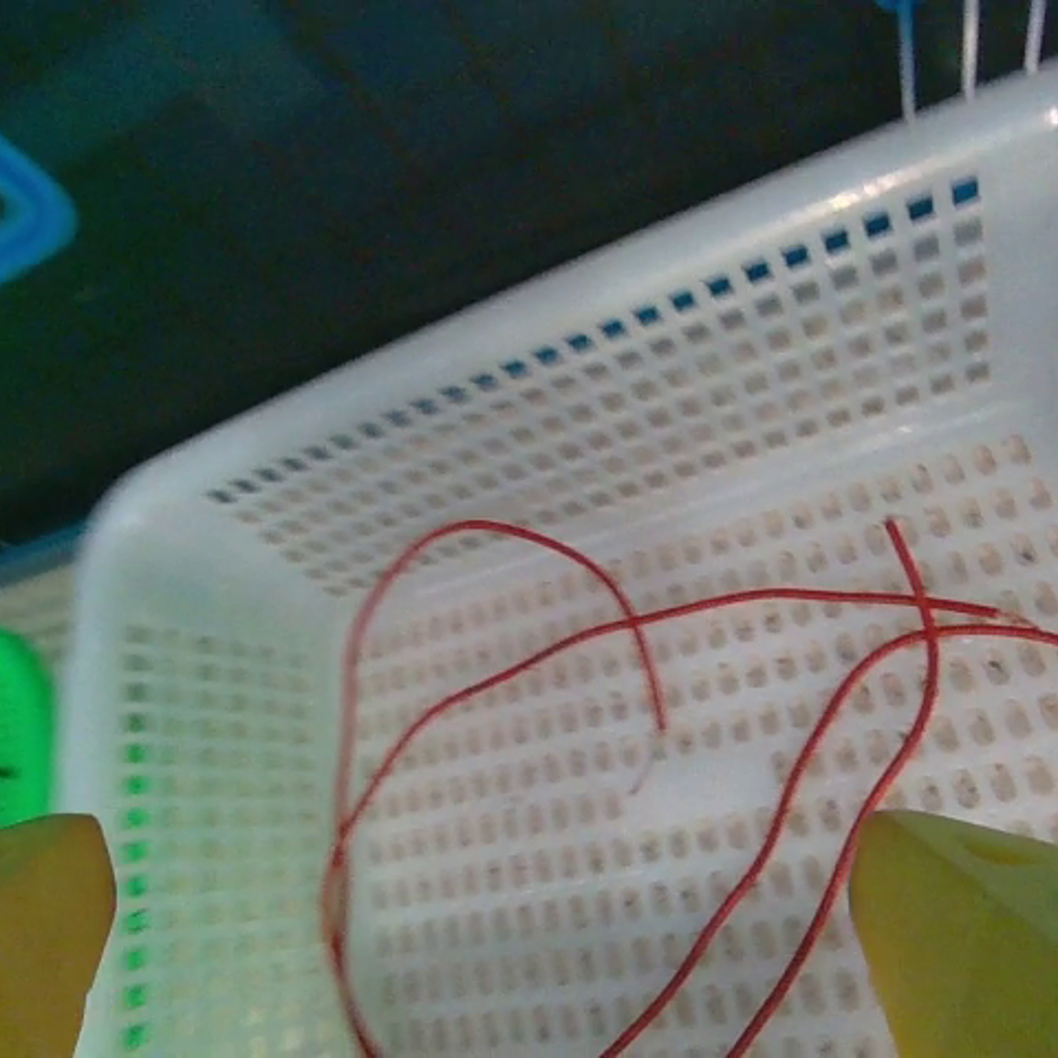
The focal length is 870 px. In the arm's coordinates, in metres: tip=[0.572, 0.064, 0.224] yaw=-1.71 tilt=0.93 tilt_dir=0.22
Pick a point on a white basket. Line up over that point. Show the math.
White basket: pixel (640, 419)
Spot straight below the gripper: (767, 877)
Error right in the image ~ -0.014 m
Error up in the image ~ 0.139 m
Image right, in the arm's axes = (cos(yaw), sin(yaw)) = (cos(-1.71), sin(-1.71)) = (-0.139, -0.990)
Image up, in the arm's axes = (-sin(yaw), cos(yaw)) = (0.990, -0.139)
Move = error right * image right + error up * image up = -0.014 * (-0.139, -0.990) + 0.139 * (0.990, -0.139) = (0.140, -0.005) m
Goal = tip + move = (0.572, 0.064) + (0.140, -0.005) = (0.712, 0.059) m
Length of the move = sqrt(0.140**2 + (-0.005)**2) = 0.140 m
Lined up before the move (within 0.02 m)? 0.140 >= 0.02, so no
